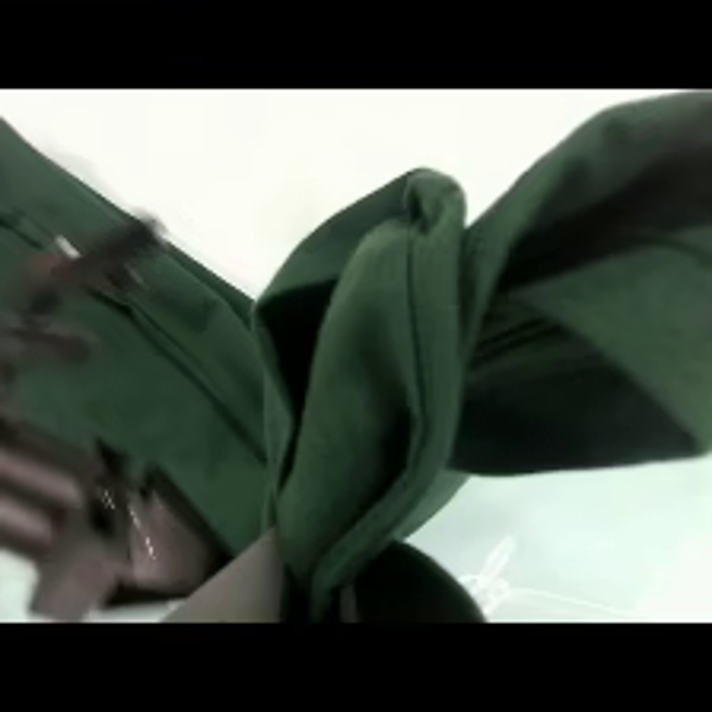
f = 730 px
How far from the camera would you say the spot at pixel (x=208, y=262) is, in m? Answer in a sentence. The distance from the camera to the spot at pixel (x=208, y=262) is 0.461 m.
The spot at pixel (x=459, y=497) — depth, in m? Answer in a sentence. Along the camera's viewing axis, the spot at pixel (x=459, y=497) is 0.419 m out.
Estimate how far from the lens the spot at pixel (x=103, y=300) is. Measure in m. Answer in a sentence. By my estimate, the spot at pixel (x=103, y=300) is 0.461 m from the camera.
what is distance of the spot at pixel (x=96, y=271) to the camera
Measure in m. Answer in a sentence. In this image, the depth of the spot at pixel (x=96, y=271) is roughly 0.464 m.
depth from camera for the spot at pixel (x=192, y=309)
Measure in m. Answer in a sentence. The spot at pixel (x=192, y=309) is at a depth of 0.455 m.
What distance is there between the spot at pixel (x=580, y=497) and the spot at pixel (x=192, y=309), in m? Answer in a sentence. As the crow flies, the spot at pixel (x=580, y=497) to the spot at pixel (x=192, y=309) is 0.254 m.
